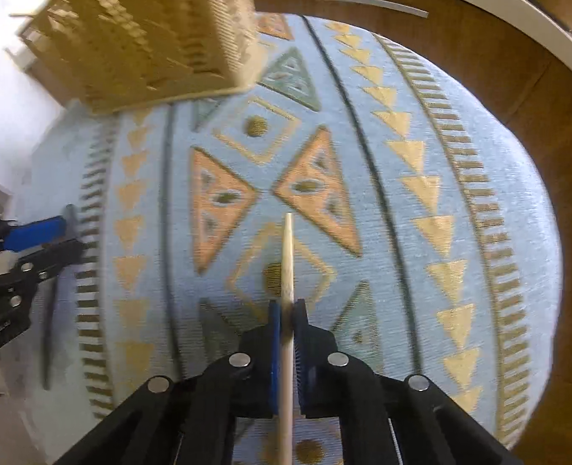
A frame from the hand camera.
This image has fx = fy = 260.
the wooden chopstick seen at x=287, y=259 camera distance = 134 mm.
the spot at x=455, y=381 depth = 112 mm.
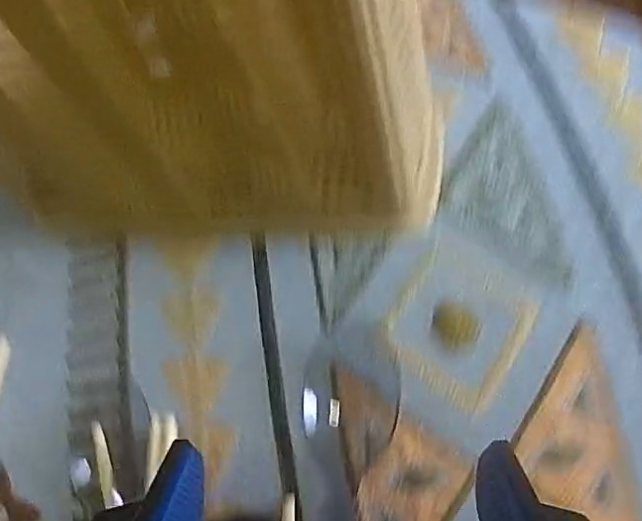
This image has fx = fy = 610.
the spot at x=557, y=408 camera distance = 185 mm.
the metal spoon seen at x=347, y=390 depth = 203 mm.
